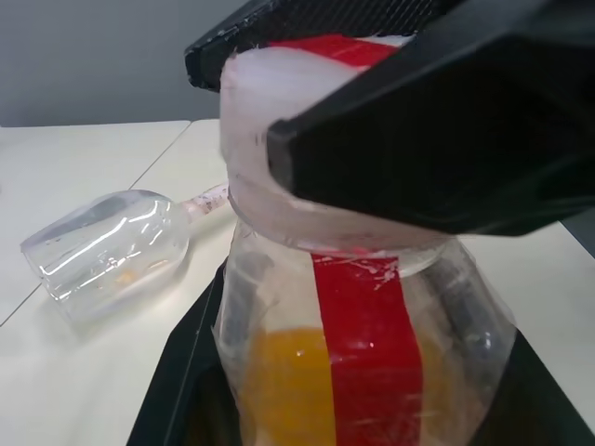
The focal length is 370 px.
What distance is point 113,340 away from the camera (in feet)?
0.72

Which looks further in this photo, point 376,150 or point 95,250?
point 95,250

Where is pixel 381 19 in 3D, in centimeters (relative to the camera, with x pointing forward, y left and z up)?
(7.0, -1.6, 4.0)

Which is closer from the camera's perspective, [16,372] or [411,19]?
[411,19]

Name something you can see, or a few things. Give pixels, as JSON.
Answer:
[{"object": "drink", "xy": [288, 391]}]

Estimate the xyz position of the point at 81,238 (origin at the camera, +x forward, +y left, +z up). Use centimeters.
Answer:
(21.1, 12.7, -0.7)

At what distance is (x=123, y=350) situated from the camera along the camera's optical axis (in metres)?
0.21

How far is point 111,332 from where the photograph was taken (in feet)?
0.73

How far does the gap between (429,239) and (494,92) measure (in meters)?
0.02

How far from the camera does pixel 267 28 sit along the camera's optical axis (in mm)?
61

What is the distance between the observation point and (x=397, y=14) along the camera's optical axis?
0.07 m

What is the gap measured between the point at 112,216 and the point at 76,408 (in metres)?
0.10

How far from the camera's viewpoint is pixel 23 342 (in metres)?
0.22

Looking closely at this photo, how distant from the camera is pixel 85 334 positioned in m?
0.22

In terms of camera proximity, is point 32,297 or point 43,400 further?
point 32,297

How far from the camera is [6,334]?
22.9 cm

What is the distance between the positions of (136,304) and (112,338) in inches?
1.07

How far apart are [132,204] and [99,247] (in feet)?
0.11
